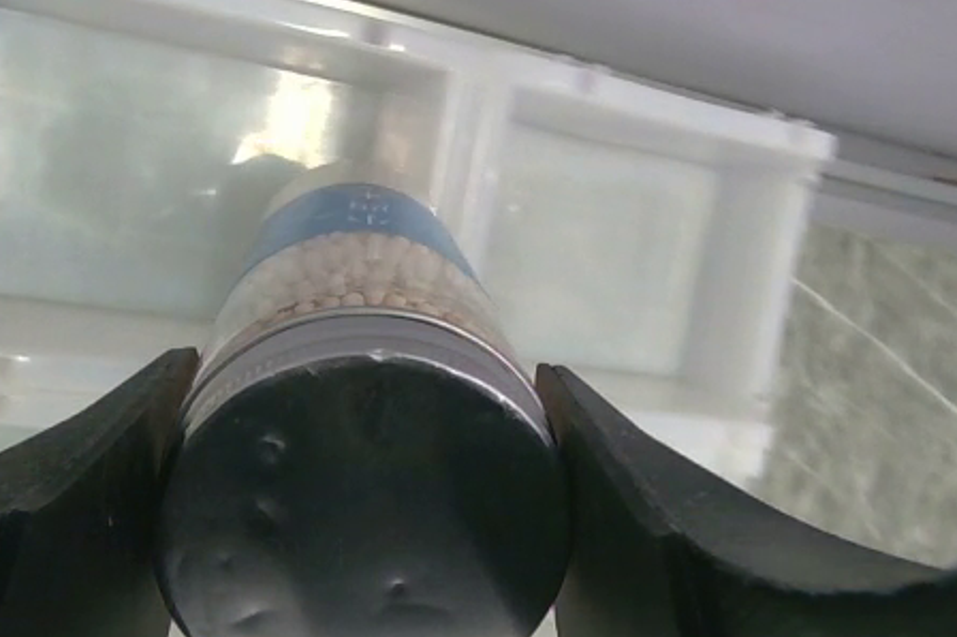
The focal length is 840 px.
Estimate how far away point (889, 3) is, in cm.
24.1
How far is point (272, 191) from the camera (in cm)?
31.9
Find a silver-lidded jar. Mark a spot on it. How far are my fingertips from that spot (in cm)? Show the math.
Where the fingertips would meet: at (376, 380), depth ≈ 14.9 cm
Silver-lidded jar: at (362, 533), depth ≈ 11.0 cm
Forward = object depth - fingertip depth = 11.0 - 14.9 = -3.9 cm
Right of the fingertips ≈ 0.0 cm
Down from the fingertips ≈ 1.5 cm
Total distance = √(forward² + right² + down²) = √((-3.9)² + 0.0² + 1.5²) = 4.2 cm
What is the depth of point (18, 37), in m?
0.28
